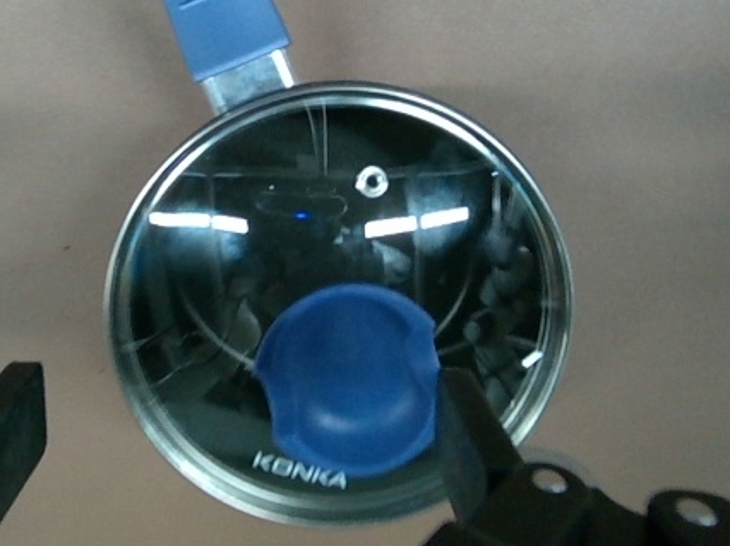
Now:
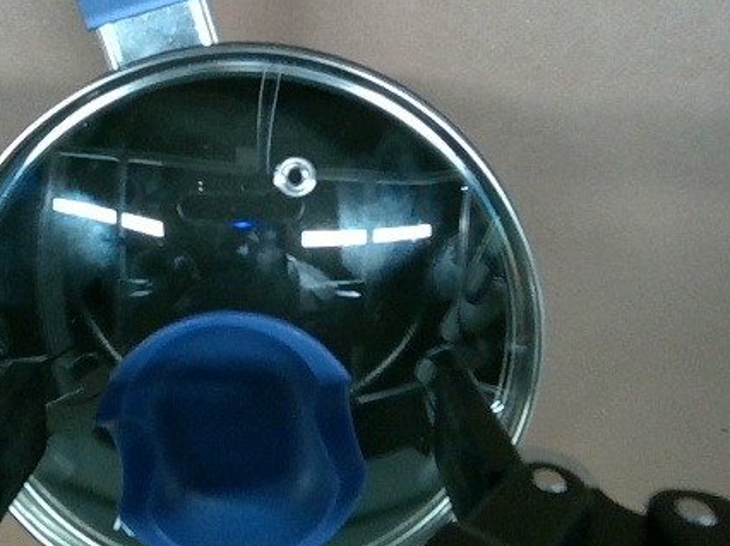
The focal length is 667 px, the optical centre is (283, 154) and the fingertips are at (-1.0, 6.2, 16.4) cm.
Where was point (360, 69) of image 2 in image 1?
[411, 94]
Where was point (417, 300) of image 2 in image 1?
[466, 270]
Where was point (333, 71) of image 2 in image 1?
[390, 97]
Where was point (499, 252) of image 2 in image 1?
[530, 224]
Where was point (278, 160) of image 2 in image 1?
[356, 169]
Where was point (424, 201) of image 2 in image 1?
[470, 190]
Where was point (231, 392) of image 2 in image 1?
[351, 342]
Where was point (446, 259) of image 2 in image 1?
[492, 232]
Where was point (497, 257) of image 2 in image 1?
[527, 229]
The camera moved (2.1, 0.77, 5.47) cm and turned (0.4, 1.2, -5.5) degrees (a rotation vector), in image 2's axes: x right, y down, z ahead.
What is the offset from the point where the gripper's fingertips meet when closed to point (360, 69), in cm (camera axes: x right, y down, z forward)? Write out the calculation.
In image 1: (411, 94)
Lens distortion: small
Without the rotation = (411, 94) rotated by (-0.4, -1.2, 5.5) degrees = (401, 111)
Shift in y = 111 - 69 = 42 px
Pixels from centre = 111 - 154 = -43 px
Depth = (focal length * move down - pixels from centre * move ahead) / shift = (667 * 0.77 - (-43) * 5.47) / 42 = (513.59 - (-235.21)) / 42 = 748.8 / 42 = 17.8 cm
Right of the camera = (x - centre x) * depth / focal length = (360 - 283) * 17.8 / 667 = 2.1 cm
Down from the camera = (y - centre y) * depth / focal length = (69 - 154) * 17.8 / 667 = -2.3 cm
From the fingertips = (right, down, depth) - fingertips = (2.1, -2.3, 17.8) - (-1.0, 6.2, 16.4) = (3.1, -8.5, 1.4) cm
If I closed now, would that point be between the fingertips? no
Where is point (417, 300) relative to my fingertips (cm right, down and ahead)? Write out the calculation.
In image 1: (466, 270)
Lens distortion: small, but the parallax is too slight for a reliable depth
Depth by eye: about 19.3 cm
Right of the camera = (x - centre x) * depth / focal length = (417 - 283) * 19.3 / 667 = 3.9 cm
Down from the camera = (y - centre y) * depth / focal length = (300 - 154) * 19.3 / 667 = 4.2 cm
From the fingertips = (right, down, depth) - fingertips = (3.9, 4.2, 19.3) - (-1.0, 6.2, 16.4) = (4.9, -2.0, 2.9) cm
If I closed now, would that point be between the fingertips? no
